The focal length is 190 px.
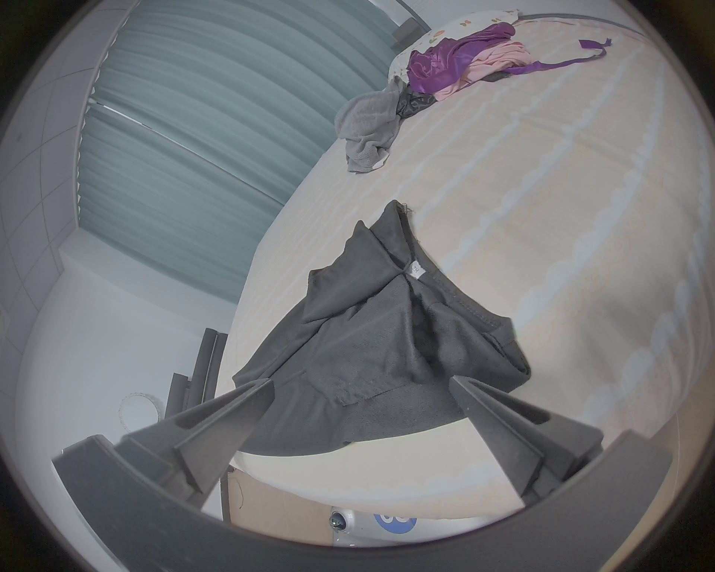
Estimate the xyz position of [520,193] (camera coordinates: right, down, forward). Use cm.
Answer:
(14.5, -8.1, 12.7)

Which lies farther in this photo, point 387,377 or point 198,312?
point 198,312

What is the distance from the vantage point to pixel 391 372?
0.493 ft

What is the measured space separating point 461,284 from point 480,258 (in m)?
0.027

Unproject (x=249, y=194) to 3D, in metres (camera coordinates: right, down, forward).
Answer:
(-0.923, -0.784, 1.437)

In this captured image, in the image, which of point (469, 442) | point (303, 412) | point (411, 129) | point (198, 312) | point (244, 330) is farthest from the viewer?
point (198, 312)

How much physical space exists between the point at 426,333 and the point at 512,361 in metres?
0.066

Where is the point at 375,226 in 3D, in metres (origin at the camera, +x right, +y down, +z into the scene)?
(0.025, -0.079, 0.251)

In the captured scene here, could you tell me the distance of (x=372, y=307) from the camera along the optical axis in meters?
0.199

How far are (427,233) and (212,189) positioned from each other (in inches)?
74.77

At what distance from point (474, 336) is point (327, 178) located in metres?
0.694

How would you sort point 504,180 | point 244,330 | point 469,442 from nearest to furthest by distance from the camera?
point 469,442 → point 504,180 → point 244,330

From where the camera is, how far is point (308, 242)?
1.550 ft

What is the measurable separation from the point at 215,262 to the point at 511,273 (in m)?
2.446

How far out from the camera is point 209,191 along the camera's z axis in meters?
1.322

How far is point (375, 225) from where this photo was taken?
25.1cm

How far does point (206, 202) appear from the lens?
1.380 meters

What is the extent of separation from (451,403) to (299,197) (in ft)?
3.359

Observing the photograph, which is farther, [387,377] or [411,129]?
[411,129]

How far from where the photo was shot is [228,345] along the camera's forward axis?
0.823m

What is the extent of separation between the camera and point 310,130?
117.5 cm

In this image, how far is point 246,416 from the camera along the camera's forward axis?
0.208 feet

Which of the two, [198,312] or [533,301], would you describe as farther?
[198,312]
